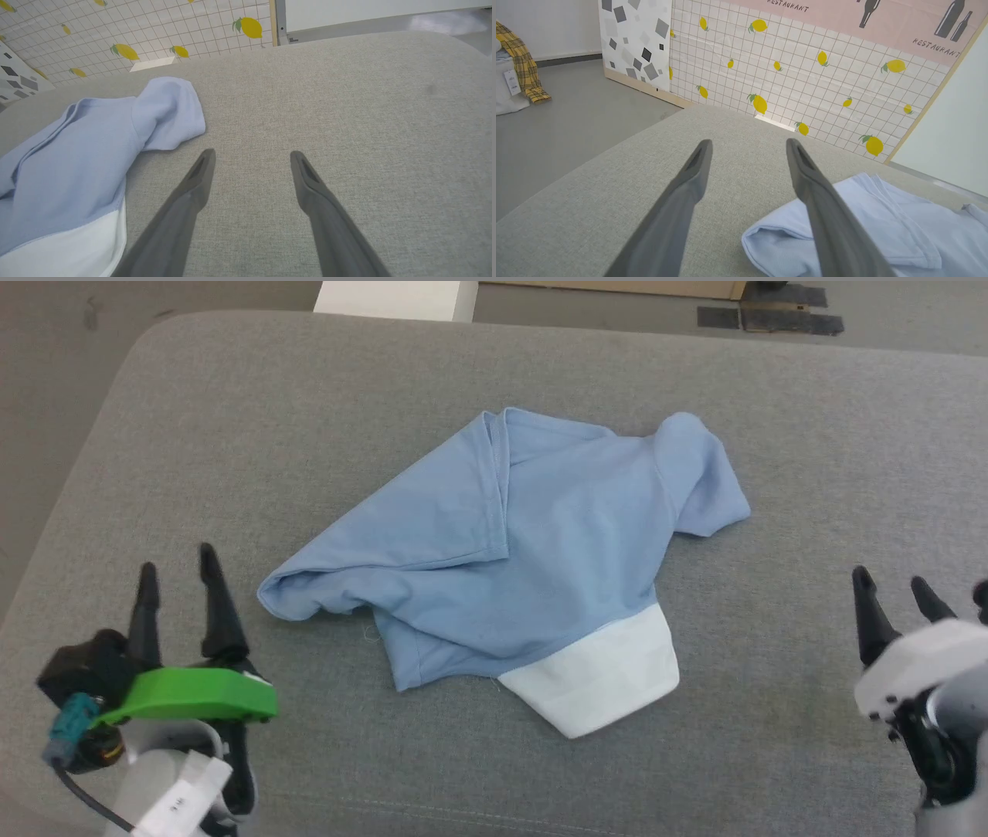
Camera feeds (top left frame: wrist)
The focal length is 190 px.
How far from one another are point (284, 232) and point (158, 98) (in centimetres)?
21.1

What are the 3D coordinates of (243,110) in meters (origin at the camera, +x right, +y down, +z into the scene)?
(-0.004, -0.035, 0.254)

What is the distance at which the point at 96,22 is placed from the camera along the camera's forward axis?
75.8cm

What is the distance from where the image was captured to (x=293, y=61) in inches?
12.34

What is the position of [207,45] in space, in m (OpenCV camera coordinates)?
(-0.174, -0.405, 0.834)

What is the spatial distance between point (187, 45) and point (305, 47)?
66.5 centimetres

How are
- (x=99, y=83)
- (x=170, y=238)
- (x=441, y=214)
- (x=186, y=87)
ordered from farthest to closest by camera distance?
(x=99, y=83), (x=186, y=87), (x=441, y=214), (x=170, y=238)

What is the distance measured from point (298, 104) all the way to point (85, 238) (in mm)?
272

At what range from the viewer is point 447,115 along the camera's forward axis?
210 millimetres

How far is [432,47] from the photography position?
0.955 ft

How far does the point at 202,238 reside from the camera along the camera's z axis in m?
0.166

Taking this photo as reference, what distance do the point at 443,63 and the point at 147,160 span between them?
17.10 inches

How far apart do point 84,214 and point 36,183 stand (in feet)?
0.213

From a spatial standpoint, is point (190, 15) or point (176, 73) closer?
point (176, 73)

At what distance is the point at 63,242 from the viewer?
0.562 feet

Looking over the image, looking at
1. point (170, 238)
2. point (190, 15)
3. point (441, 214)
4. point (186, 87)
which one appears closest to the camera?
point (170, 238)

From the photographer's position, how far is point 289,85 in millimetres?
274

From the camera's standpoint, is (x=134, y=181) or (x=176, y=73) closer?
(x=134, y=181)

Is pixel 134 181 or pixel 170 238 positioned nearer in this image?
pixel 170 238

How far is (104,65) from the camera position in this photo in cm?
92.2

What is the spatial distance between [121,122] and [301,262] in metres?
0.234

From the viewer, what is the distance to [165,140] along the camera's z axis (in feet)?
0.764

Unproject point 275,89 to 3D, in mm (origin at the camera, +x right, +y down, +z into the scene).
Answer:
(41, -67, 271)
